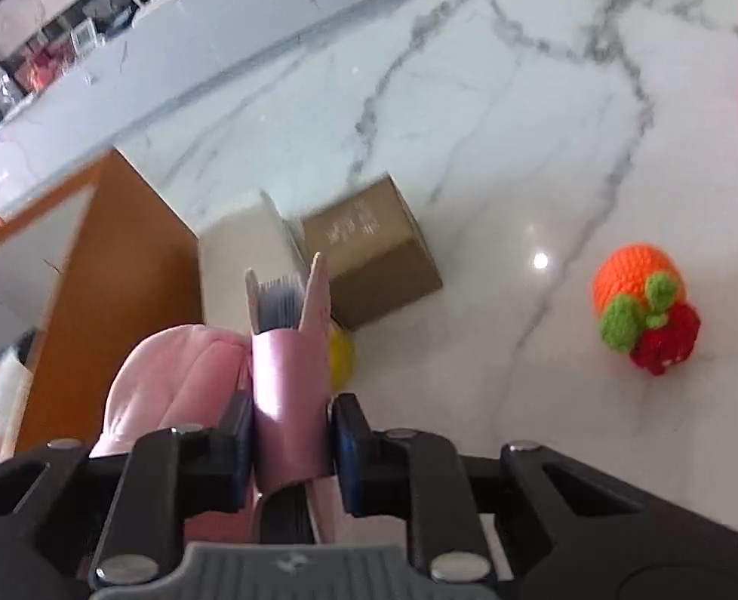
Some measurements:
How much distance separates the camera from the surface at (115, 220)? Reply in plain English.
It's roughly 31.7 cm from the lens.

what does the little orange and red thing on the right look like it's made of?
it looks like it's crocheted or knitted from yarn.

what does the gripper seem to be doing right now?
holding a shiny pink item

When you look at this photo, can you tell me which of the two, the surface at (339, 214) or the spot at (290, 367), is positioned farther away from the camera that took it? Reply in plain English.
The surface at (339, 214) is more distant.

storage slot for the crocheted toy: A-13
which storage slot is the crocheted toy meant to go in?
the crocheted toy goes in slot A-13.

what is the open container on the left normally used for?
it's normally used for storing or holding things.

